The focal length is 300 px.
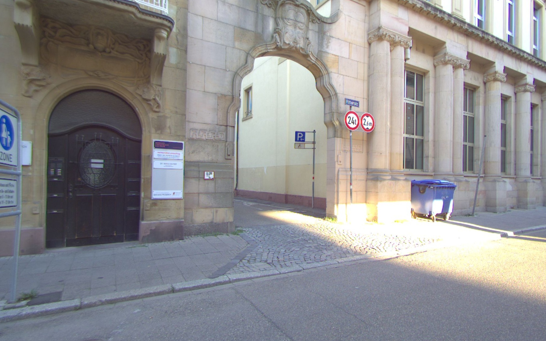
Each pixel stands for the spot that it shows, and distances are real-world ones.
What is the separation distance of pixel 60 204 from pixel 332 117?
7.16 m

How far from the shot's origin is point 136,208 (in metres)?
6.29

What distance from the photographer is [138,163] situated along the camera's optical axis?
6239 mm

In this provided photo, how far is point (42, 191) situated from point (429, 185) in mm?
10339

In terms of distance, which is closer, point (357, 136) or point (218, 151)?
point (218, 151)

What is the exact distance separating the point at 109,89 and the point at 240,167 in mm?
12802

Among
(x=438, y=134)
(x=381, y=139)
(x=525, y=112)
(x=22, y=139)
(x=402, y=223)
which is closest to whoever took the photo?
(x=22, y=139)

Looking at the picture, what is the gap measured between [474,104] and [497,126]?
2.80 metres

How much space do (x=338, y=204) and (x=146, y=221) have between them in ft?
18.1

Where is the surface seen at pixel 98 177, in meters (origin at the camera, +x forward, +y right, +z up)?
(6.06, -3.53, -0.14)

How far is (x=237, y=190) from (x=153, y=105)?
12.9 metres

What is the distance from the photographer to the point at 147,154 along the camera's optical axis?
617 cm

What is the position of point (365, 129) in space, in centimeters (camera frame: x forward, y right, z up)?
(936, 293, 125)

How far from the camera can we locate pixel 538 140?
16.3 m

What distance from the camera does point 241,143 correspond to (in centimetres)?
1855

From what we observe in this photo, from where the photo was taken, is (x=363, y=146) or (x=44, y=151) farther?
(x=363, y=146)

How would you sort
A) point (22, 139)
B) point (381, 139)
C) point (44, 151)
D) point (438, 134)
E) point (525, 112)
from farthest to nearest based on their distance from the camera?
point (525, 112) > point (438, 134) > point (381, 139) > point (44, 151) > point (22, 139)

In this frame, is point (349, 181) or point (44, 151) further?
point (349, 181)

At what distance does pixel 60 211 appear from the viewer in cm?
567

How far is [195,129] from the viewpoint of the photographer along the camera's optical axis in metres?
7.04

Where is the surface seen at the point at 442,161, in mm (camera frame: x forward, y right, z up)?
(11286, 6509, 323)

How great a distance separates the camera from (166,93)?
633cm

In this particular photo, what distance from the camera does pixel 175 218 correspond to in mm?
6397
